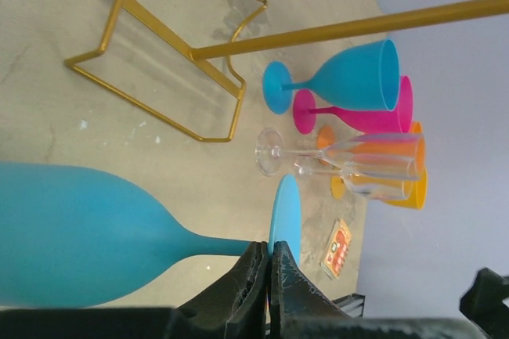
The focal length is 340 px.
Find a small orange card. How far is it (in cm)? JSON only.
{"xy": [333, 261], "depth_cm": 69.0}
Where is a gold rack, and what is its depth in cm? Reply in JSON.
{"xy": [379, 27], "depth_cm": 21.4}
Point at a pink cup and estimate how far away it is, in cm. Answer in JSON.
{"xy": [372, 121], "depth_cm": 47.8}
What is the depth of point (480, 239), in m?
0.74
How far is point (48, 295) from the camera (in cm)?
15.5
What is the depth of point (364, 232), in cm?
87.6
